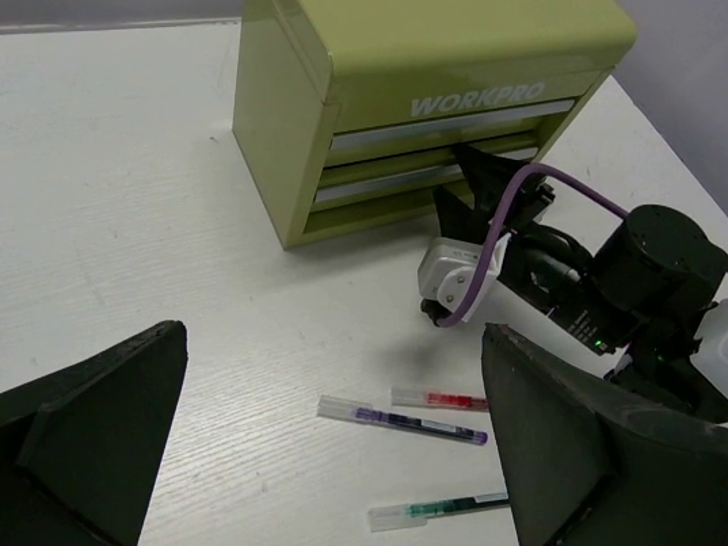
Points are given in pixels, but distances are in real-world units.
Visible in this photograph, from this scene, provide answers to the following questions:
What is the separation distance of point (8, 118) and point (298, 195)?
0.29m

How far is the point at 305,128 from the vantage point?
0.37 meters

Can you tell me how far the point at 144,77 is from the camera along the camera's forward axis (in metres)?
0.54

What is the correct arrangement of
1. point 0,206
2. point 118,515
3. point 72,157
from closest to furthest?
point 118,515 < point 0,206 < point 72,157

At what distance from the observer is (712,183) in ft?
2.40

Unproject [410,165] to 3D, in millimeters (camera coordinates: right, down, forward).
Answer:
(40, -93, 464)

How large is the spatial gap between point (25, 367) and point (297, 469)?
0.21 metres

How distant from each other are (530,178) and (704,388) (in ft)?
0.63

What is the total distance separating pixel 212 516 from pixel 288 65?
0.32 m

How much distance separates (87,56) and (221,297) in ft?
1.00

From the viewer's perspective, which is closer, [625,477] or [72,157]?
[625,477]

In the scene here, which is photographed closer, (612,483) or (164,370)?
(612,483)

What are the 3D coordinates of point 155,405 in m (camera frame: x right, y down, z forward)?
(-0.050, 0.032, 0.125)

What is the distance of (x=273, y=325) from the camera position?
1.448ft

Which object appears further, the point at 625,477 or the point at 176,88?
the point at 176,88

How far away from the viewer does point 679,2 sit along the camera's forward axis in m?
0.72

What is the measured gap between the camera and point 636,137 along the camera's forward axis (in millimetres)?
716

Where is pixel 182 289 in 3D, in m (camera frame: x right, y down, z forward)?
(-0.150, 0.013, 0.436)

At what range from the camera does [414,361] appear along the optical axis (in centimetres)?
46.0

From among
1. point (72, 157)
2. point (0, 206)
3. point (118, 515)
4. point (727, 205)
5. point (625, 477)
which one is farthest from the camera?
point (727, 205)

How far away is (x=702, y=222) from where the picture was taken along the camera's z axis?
26.11 inches

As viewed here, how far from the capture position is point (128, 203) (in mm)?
460

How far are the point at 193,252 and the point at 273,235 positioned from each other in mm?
73
